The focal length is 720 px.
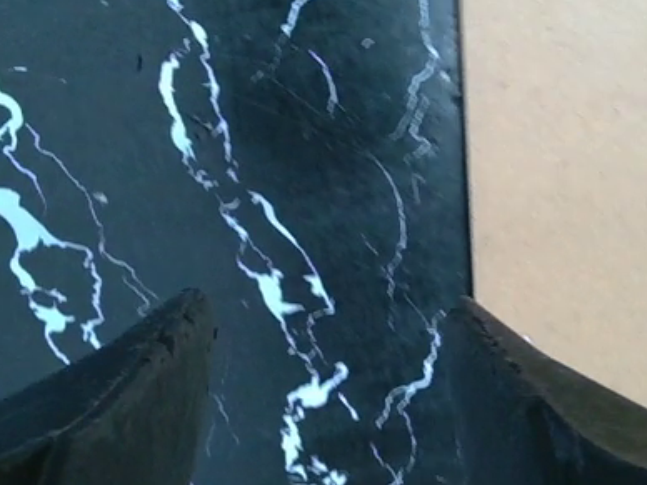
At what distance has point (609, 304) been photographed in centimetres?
20.4

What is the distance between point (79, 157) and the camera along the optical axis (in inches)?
7.27

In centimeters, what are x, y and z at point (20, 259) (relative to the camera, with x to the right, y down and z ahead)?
(-8.4, 0.4, 20.1)

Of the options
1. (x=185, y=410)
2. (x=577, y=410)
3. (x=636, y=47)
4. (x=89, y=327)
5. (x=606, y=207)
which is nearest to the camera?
(x=577, y=410)

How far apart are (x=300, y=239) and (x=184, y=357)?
7.9cm

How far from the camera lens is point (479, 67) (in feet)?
0.553

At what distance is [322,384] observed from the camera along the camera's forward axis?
0.734ft

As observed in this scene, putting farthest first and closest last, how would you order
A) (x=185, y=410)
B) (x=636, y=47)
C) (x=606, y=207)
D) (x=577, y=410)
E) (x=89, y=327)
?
(x=89, y=327) → (x=606, y=207) → (x=636, y=47) → (x=185, y=410) → (x=577, y=410)

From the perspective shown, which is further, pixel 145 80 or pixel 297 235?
pixel 297 235

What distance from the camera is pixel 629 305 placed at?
20.4 centimetres

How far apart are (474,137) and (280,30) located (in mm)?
54

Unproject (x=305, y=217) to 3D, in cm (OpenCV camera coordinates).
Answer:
(-0.4, -0.7, 19.3)

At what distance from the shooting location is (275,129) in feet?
0.591

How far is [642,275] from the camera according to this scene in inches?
7.83

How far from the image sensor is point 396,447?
0.778 ft

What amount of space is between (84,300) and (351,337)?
0.078 metres

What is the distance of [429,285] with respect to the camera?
20.4 cm

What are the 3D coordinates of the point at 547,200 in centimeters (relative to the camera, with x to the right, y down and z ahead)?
(5.9, -1.1, 18.7)

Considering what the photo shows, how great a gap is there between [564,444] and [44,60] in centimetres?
14.8

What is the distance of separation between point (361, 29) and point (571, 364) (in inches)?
4.66

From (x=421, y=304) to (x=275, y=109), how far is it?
0.071 metres

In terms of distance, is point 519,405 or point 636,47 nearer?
point 519,405
